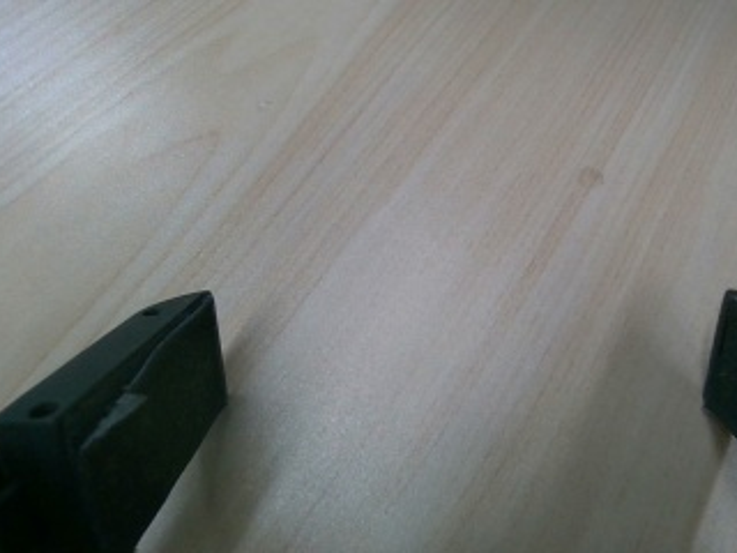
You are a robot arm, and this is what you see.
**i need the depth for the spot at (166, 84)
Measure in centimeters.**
~14.3 centimeters

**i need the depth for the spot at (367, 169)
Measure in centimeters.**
~12.5 centimeters

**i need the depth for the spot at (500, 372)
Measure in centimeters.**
~10.1 centimeters

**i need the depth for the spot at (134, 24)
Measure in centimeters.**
~15.5 centimeters

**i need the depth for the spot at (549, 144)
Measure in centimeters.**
~12.5 centimeters

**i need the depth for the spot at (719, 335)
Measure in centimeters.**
~8.0 centimeters

